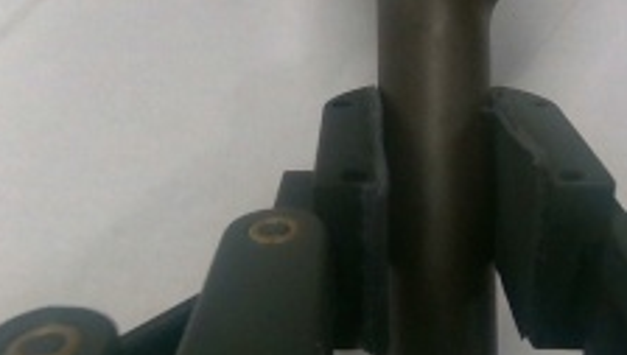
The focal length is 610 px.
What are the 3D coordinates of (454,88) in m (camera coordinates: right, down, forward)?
(0.022, -0.014, 0.093)

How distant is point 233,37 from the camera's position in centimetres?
13.9

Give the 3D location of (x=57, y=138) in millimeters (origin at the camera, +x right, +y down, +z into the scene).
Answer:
(-53, -8, 136)

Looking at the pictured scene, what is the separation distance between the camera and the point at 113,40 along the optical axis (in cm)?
14.0

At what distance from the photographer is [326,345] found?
0.07 meters

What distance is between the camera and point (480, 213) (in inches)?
3.66

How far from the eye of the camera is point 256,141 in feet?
0.44

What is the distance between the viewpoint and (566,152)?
0.267 feet

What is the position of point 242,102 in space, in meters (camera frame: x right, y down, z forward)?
(-0.015, -0.016, 0.136)

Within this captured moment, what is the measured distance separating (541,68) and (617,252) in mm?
76

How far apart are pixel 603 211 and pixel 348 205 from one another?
3.3cm

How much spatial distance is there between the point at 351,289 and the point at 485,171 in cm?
2.9

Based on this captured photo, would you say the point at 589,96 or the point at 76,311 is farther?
the point at 589,96

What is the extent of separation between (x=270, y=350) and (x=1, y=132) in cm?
10.1

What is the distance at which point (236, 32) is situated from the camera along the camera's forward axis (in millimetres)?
139

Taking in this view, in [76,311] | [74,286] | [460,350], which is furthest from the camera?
[74,286]

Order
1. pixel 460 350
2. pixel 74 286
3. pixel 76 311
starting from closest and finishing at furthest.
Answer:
pixel 76 311 < pixel 460 350 < pixel 74 286

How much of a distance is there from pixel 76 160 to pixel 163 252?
0.03m

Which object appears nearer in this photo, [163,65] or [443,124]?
[443,124]

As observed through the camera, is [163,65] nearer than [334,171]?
No

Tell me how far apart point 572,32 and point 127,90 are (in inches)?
3.99

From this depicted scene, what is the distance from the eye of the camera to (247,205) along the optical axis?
0.13 m

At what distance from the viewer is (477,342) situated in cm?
9.2
